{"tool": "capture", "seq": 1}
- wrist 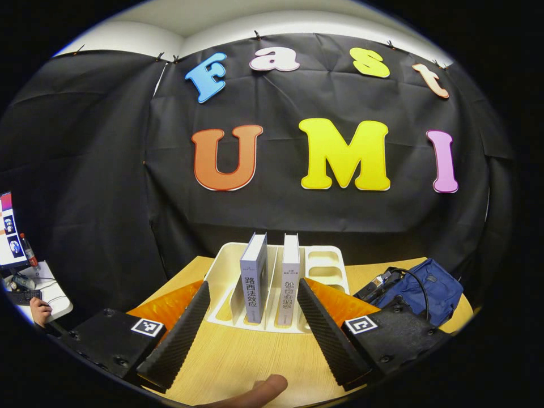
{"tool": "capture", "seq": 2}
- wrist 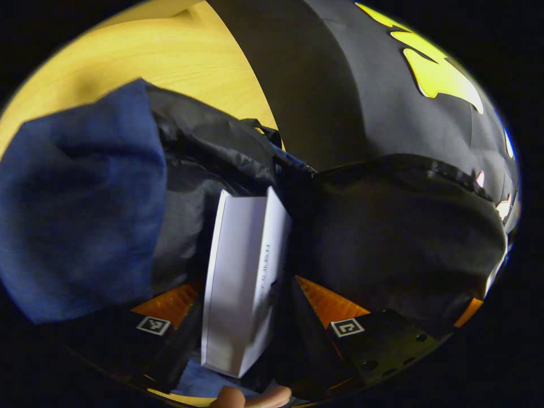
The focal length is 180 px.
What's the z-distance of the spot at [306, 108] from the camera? 32.0 cm
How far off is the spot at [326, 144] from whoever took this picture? 37.8 cm
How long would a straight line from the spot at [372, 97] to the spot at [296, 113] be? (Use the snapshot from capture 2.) 16.9 cm
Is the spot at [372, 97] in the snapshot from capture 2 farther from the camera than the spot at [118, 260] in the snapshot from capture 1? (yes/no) no
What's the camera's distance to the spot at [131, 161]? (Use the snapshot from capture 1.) 60.2 cm
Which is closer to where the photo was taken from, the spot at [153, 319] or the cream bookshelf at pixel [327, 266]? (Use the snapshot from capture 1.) the spot at [153, 319]
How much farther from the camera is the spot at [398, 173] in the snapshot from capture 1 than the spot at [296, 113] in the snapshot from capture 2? 21.0 cm
